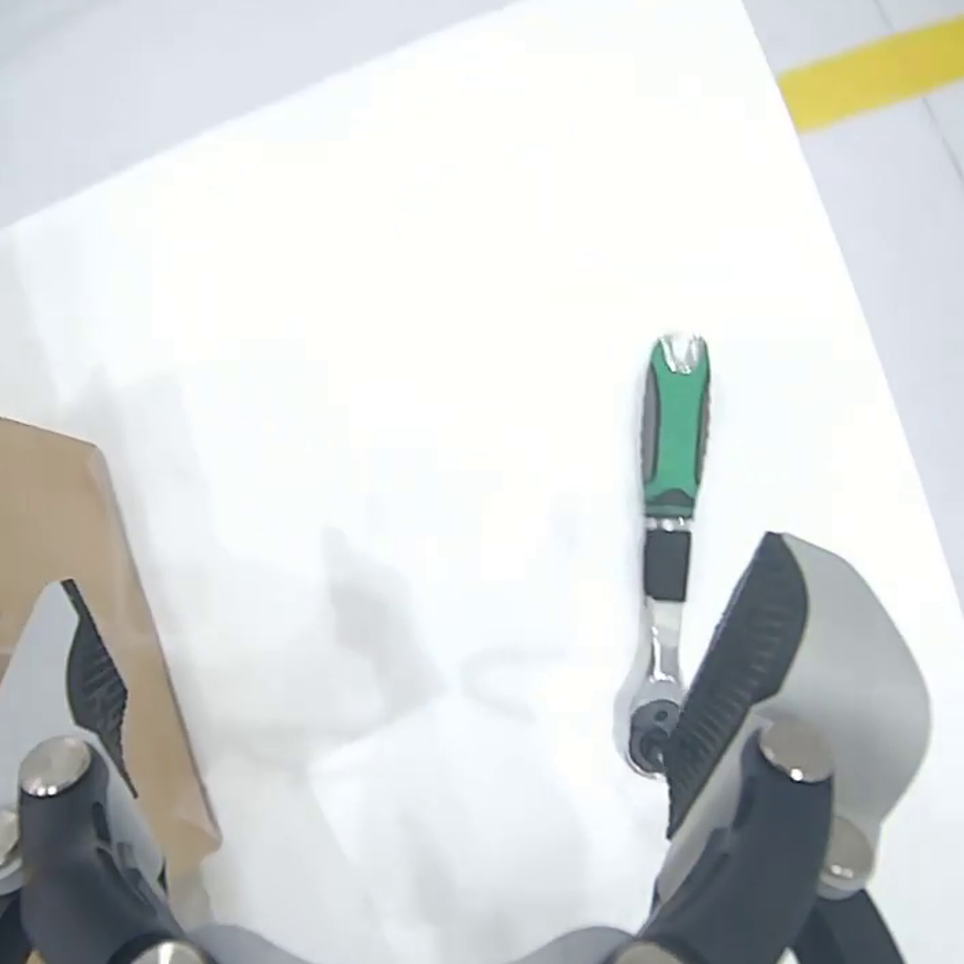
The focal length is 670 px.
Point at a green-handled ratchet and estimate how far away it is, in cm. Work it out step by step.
Position in the image: (675, 395)
Opposite edges: (654, 775), (680, 333)
Apparent size = √((680 − 654)² + (775 − 333)²) = 443 px
Physical size ≈ 19.8 cm
Depth = focal length × physical size / apparent size = 670 × 19.8 / 443 = 29.9 cm
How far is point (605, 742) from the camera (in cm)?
31.4
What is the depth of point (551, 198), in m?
0.33
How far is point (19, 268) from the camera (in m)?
0.39
